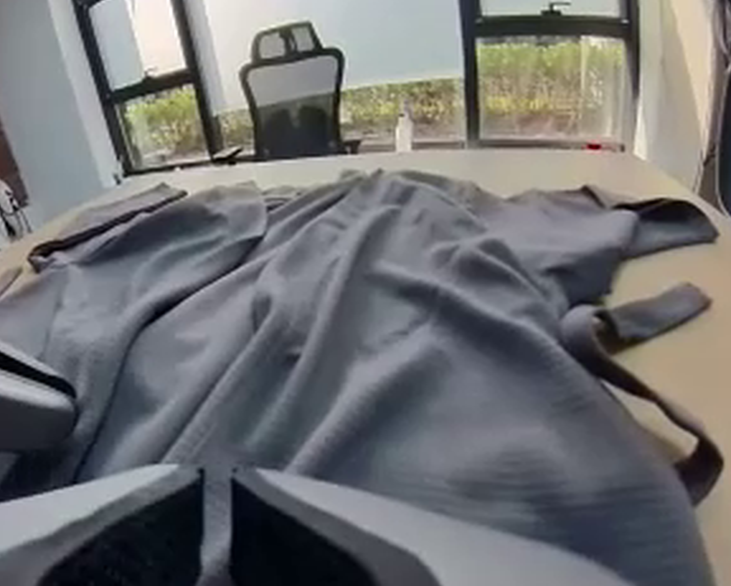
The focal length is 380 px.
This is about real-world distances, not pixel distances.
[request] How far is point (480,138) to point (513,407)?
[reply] Around 2.3 m
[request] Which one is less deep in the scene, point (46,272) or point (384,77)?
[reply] Point (46,272)
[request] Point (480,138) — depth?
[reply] Around 2.2 m
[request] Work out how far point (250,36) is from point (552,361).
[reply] Around 2.6 m
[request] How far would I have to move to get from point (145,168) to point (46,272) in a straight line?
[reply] Around 2.9 m
